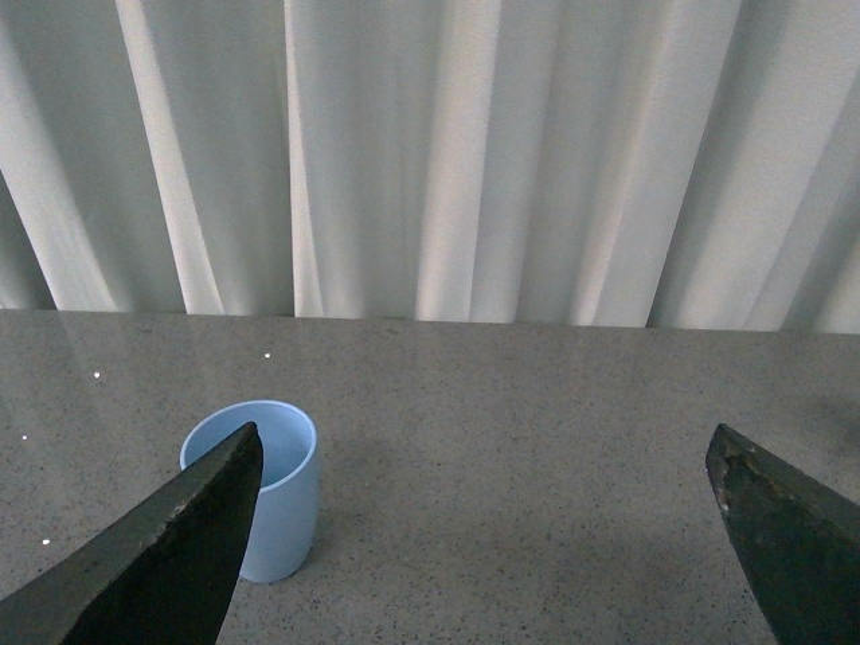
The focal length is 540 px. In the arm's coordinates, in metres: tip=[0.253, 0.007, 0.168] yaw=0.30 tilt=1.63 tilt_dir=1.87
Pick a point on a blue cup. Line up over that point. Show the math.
Blue cup: pixel (288, 503)
Where the gripper would land: below the picture
Gap right in the picture: about -0.086 m
Gap up in the picture: about 0.150 m
Picture right, in the arm's axes = (cos(yaw), sin(yaw)) = (cos(0.30), sin(0.30)) = (0.955, 0.296)
Picture up, in the arm's axes = (-sin(yaw), cos(yaw)) = (-0.296, 0.955)
Move = gap right * picture right + gap up * picture up = -0.086 * (0.955, 0.296) + 0.150 * (-0.296, 0.955) = (-0.127, 0.118) m
New position = tip + move = (0.253, 0.007) + (-0.127, 0.118) = (0.126, 0.125) m
Distance to move = sqrt((-0.127)^2 + 0.118^2) = 0.173 m
Lined up before moving (within 0.02 m)? 0.173 >= 0.02, so no
